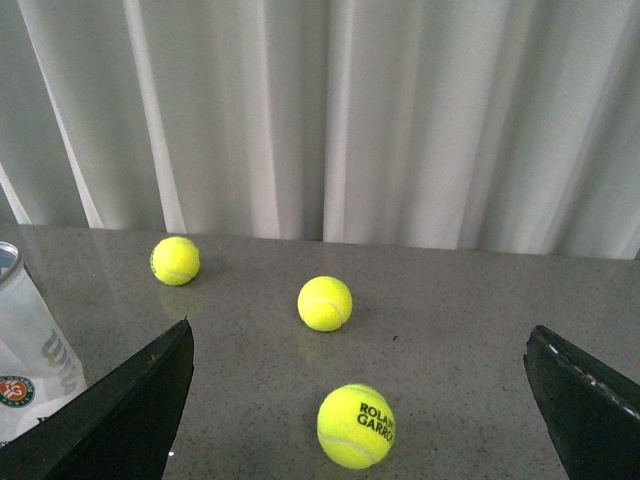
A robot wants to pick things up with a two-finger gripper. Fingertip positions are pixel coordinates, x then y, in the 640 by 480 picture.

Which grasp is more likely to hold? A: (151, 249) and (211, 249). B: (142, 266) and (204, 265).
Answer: B

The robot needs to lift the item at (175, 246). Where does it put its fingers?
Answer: [[145, 262], [205, 261]]

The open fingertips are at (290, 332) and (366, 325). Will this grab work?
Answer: No

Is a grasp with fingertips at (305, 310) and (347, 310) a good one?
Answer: No

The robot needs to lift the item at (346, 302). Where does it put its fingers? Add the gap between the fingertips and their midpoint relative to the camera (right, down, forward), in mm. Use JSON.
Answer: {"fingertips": [[291, 307], [358, 303]], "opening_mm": 83, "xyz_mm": [6, 75, 492]}

